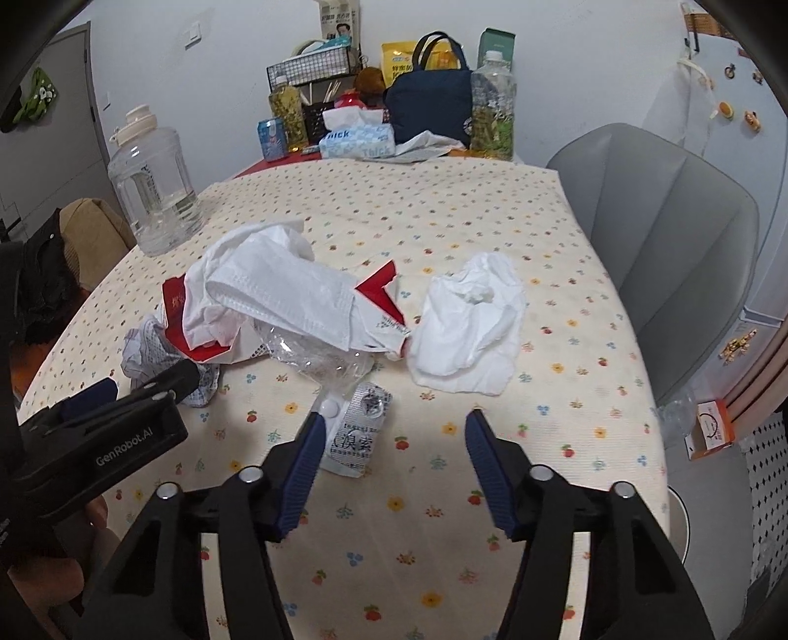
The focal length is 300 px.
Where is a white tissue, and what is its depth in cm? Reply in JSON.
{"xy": [467, 325], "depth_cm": 17.4}
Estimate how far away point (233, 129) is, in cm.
81.1
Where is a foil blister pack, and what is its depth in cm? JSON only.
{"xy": [359, 433], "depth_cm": 12.7}
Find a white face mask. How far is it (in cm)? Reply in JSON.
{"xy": [279, 294], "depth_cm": 13.6}
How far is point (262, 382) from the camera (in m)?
0.176
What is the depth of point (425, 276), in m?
0.236
